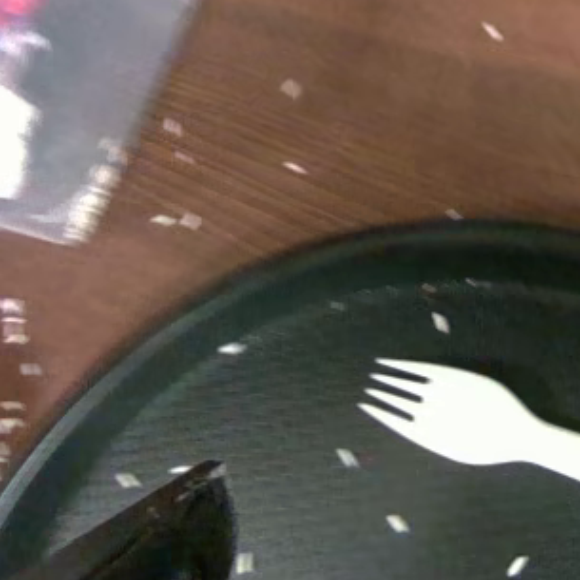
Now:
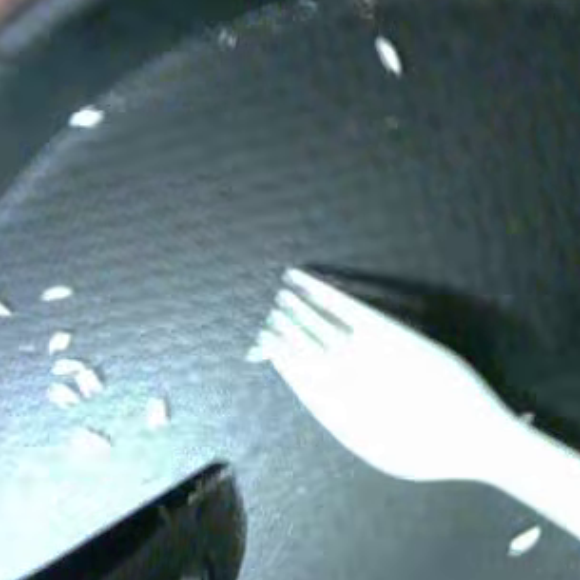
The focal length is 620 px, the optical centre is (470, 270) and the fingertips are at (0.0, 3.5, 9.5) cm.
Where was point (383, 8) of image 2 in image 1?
[437, 294]
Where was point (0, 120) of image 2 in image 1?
[189, 345]
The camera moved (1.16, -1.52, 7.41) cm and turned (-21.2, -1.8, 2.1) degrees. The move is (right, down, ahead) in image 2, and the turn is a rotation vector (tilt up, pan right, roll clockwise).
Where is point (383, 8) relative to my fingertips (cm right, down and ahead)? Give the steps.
In image 1: (437, 294)
Lens distortion: small
Corrected for the turn = (437, 294) rotated by (21.2, 1.8, -2.1) degrees = (452, 58)
Disparity in x = 452 − 383 = 69 px
Pixels from centre = 452 − 470 = -18 px
Depth = (focal length × move right − pixels from centre × move ahead) ÷ disparity = (620 × 1.16 − (-18) × 7.41) ÷ 69 = (719.2 − (-133.38)) ÷ 69 = 852.58 ÷ 69 = 12.4 cm
Right of the camera = (x − centre x) × depth ÷ focal length = (383 − 470) × 12.4 ÷ 620 = -1.7 cm
Down from the camera = (y − centre y) × depth ÷ focal length = (8 − 270) × 12.4 ÷ 620 = -5.2 cm
Offset = (right, down, depth) − fingertips = (-1.7, -5.2, 12.4) − (0.0, 3.5, 9.5) = (-1.7, -8.7, 2.9) cm
Between the fingers? no
